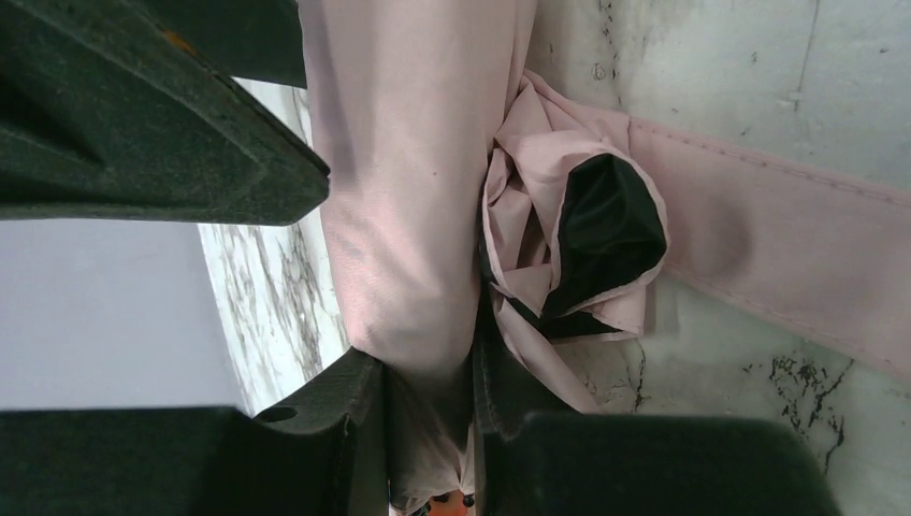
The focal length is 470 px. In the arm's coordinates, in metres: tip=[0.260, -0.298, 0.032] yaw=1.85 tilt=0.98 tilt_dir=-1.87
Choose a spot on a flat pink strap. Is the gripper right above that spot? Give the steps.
Flat pink strap: pixel (774, 237)
Where the gripper would land: (487, 302)
Error right in the image ~ 0.079 m
Error up in the image ~ 0.046 m
Image right, in the arm's axes = (cos(yaw), sin(yaw)) = (cos(1.85), sin(1.85)) = (-0.276, 0.961)
Image up, in the arm's axes = (-sin(yaw), cos(yaw)) = (-0.961, -0.276)
Move = error right * image right + error up * image up = 0.079 * (-0.276, 0.961) + 0.046 * (-0.961, -0.276) = (-0.066, 0.063) m
New position = tip + move = (0.260, -0.298) + (-0.066, 0.063) = (0.194, -0.235) m
Length of the move = sqrt((-0.066)**2 + 0.063**2) = 0.091 m
Lined up (within 0.02 m)? 0.091 >= 0.02, so no
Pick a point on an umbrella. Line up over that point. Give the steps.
Umbrella: pixel (408, 161)
Where the gripper would land: (487, 302)
Error right in the image ~ 0.027 m, ignoring height (the point only appears left of the landing spot because of the viewpoint)
Error up in the image ~ 0.058 m
Image right, in the arm's axes = (cos(yaw), sin(yaw)) = (cos(1.85), sin(1.85)) = (-0.276, 0.961)
Image up, in the arm's axes = (-sin(yaw), cos(yaw)) = (-0.961, -0.276)
Move = error right * image right + error up * image up = 0.027 * (-0.276, 0.961) + 0.058 * (-0.961, -0.276) = (-0.063, 0.010) m
New position = tip + move = (0.260, -0.298) + (-0.063, 0.010) = (0.197, -0.288) m
Length of the move = sqrt((-0.063)**2 + 0.010**2) = 0.064 m
Lined up before the move (within 0.02 m)? 0.064 >= 0.02, so no
